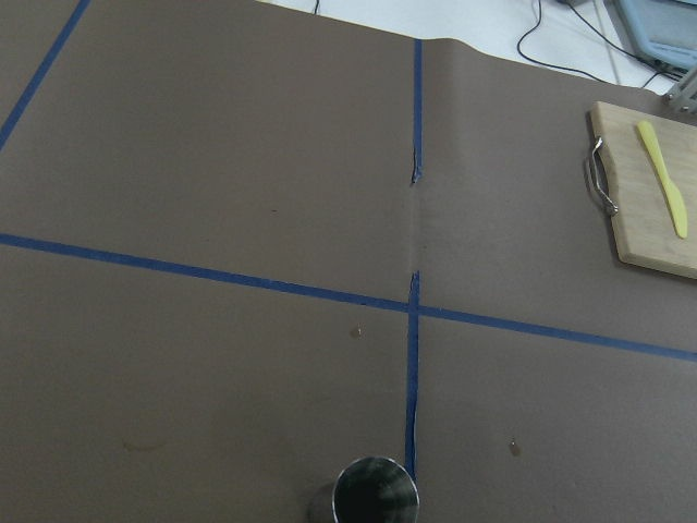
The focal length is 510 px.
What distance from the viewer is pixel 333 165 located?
53.6 cm

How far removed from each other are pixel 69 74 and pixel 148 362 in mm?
329

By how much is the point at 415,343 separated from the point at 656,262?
0.959 ft

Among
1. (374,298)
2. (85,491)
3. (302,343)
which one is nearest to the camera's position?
(85,491)

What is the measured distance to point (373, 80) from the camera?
61.4 cm

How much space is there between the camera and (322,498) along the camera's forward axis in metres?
0.372

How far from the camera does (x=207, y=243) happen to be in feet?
1.510

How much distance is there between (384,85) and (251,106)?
0.551 feet

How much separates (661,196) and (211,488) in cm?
56.7

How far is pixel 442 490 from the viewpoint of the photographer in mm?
395

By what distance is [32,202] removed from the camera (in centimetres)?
44.6

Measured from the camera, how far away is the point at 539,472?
0.417 metres

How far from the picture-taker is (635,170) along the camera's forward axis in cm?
60.1

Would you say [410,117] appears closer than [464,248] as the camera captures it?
No

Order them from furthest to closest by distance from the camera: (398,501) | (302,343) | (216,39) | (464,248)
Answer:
(216,39) → (464,248) → (302,343) → (398,501)

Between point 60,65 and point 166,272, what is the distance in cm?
27.3

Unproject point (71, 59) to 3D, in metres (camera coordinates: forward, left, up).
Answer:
(0.534, 0.294, 0.217)

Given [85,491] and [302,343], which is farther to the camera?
[302,343]

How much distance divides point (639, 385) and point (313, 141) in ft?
1.329

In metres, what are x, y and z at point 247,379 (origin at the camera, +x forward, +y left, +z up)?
(0.407, 0.082, -0.093)

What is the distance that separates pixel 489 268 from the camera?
0.510 metres

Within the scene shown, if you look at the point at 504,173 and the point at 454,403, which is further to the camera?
the point at 504,173

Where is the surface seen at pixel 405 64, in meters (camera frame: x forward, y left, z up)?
(0.641, -0.071, 0.252)
